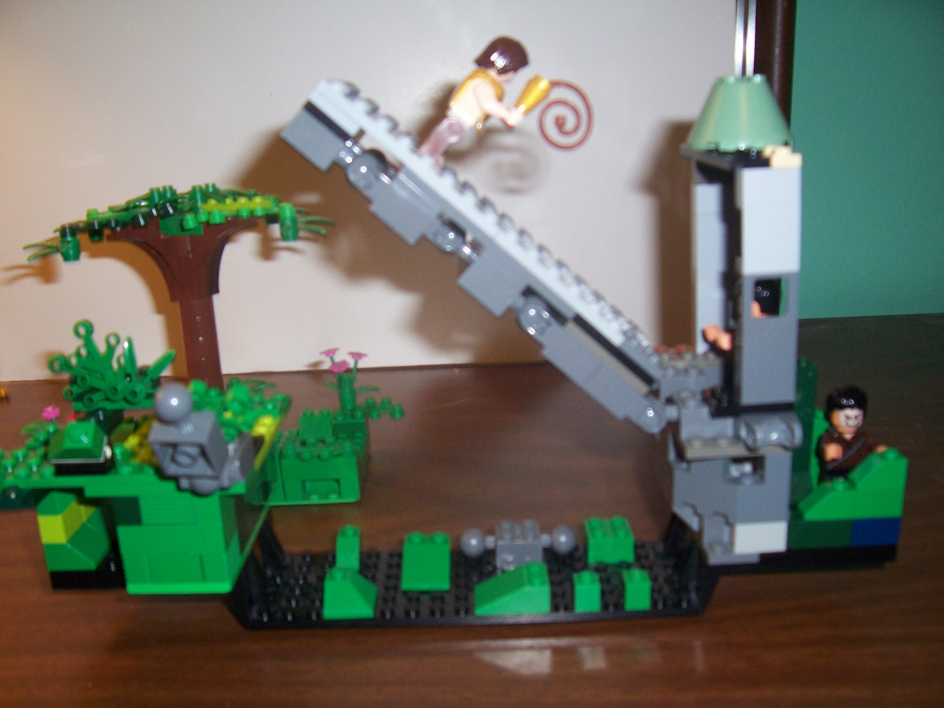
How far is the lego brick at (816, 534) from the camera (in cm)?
29.1
